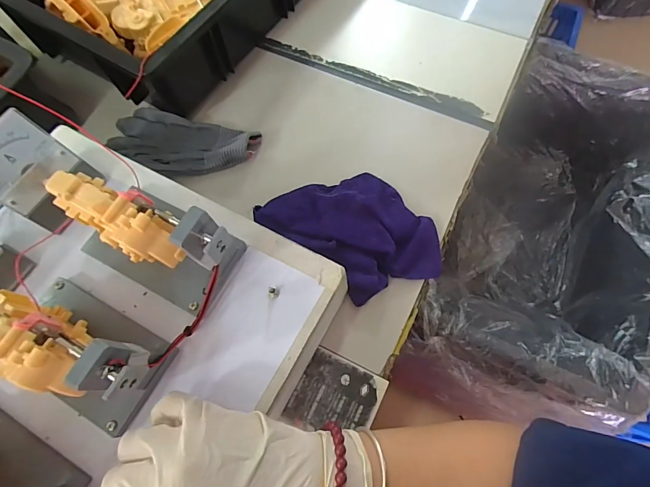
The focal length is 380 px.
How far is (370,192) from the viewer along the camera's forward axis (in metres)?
0.39

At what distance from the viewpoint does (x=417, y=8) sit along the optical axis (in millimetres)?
516

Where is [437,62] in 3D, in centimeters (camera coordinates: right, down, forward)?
(14.1, -22.8, 47.4)

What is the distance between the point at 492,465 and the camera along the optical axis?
0.912 ft

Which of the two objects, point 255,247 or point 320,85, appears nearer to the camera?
point 255,247

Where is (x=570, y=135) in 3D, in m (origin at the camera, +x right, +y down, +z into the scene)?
(0.469, -0.206, 0.712)

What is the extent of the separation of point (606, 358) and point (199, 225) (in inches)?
19.55

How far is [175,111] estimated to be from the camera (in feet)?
1.45

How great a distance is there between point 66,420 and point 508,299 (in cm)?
67.5

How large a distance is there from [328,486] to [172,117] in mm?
405

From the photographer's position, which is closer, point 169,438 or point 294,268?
point 169,438

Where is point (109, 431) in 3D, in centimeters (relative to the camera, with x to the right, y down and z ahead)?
(-15.1, 13.2, 27.1)

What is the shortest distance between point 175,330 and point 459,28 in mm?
494

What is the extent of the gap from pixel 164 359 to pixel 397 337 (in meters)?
0.20

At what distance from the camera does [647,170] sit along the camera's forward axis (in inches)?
22.68

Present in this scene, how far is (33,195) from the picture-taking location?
0.31m

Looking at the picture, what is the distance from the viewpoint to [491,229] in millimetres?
765

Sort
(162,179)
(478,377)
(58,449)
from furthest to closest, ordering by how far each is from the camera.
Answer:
(478,377), (162,179), (58,449)

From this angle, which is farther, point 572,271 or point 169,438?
point 572,271

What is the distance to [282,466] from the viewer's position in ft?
0.78

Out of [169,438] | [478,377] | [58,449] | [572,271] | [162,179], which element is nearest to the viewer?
[169,438]

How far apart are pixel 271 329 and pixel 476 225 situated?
23.81 inches

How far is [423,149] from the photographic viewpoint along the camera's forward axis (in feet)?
1.40
